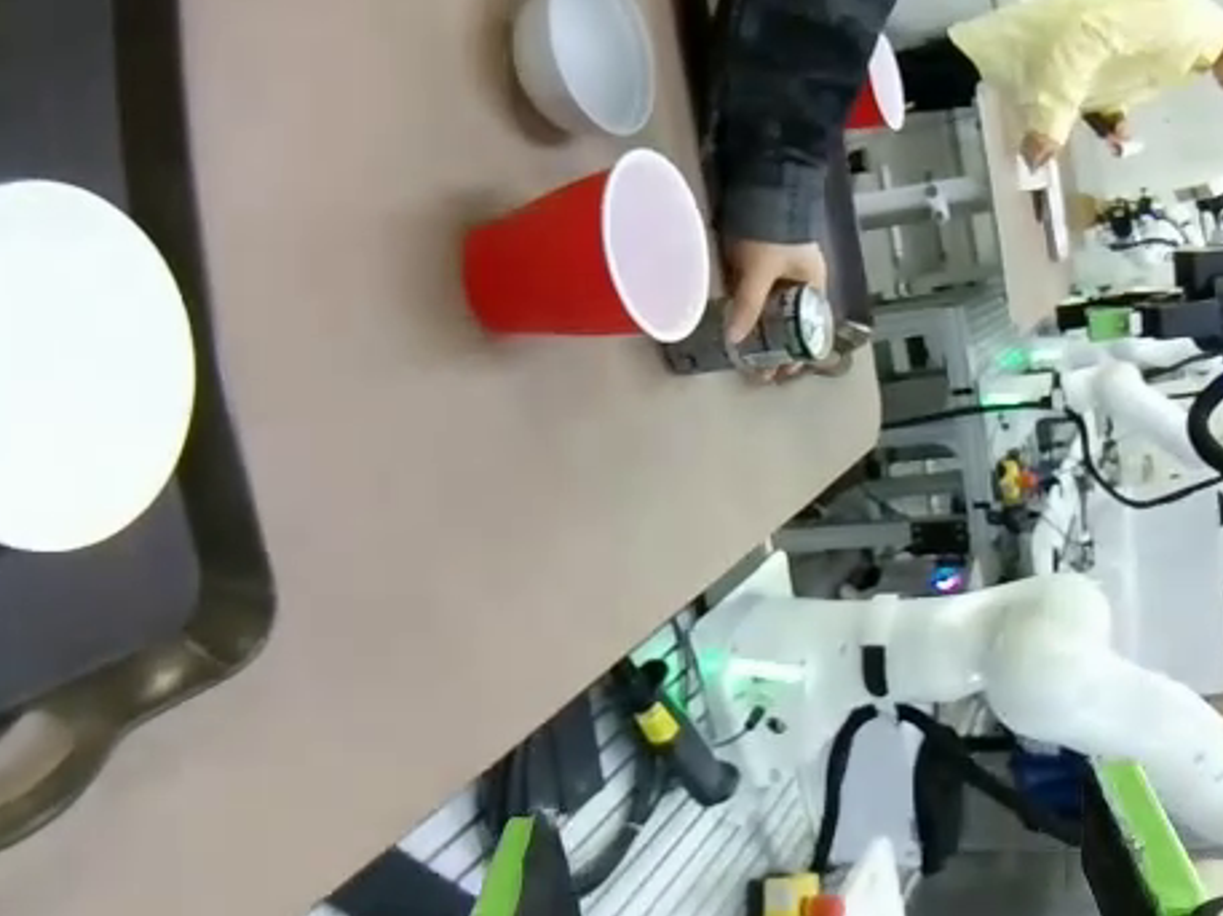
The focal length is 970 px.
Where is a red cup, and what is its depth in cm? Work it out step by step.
Location: (606, 255)
Endpoints: (586, 178), (586, 333)
Size in the image = 333 - 178 = 155 px
Real size ~ 8.7 cm
Distance from the camera = focal length * real size / size in the image = 970 * 8.7 / 155 = 54.4 cm
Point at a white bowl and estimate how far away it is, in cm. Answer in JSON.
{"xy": [582, 41], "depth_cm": 60.9}
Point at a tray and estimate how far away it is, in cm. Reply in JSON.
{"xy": [52, 41], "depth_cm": 28.7}
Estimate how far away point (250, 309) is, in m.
0.41
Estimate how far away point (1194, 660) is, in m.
2.07
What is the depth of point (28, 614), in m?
0.28
